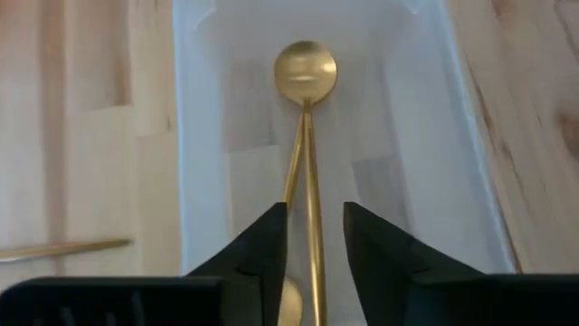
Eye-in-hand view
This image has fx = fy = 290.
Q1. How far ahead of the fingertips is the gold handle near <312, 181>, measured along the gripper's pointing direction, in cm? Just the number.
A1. 7.0

